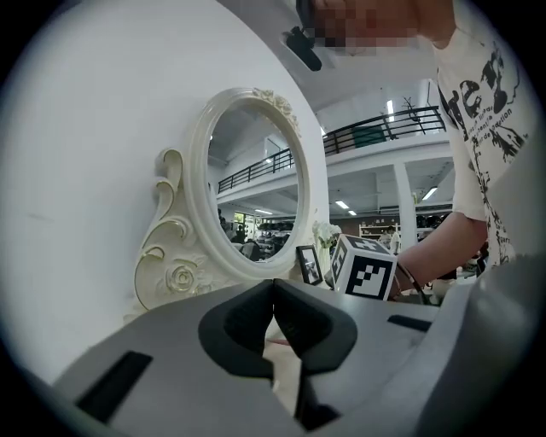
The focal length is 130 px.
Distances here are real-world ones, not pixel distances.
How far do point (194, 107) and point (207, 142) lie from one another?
140 mm

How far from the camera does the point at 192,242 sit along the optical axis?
0.229m

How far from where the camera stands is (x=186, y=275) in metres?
0.202

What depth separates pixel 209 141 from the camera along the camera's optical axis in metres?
0.254

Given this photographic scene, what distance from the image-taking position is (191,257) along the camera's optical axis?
0.746 feet

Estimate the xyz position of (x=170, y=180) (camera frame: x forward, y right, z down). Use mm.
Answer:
(205, -196, -69)

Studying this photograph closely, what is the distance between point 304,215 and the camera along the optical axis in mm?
619

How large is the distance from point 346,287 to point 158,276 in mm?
294

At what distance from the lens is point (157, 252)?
0.600 ft

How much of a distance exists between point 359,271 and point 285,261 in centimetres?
36.1

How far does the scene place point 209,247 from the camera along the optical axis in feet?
0.808

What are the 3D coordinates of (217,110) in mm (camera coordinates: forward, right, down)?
(260, -141, -271)

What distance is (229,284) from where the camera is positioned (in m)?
0.280

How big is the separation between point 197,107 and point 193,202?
0.914ft

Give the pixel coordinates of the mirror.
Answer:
[255, 188]

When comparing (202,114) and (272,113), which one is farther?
(272,113)

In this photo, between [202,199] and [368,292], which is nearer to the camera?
[368,292]

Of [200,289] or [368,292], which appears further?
[200,289]
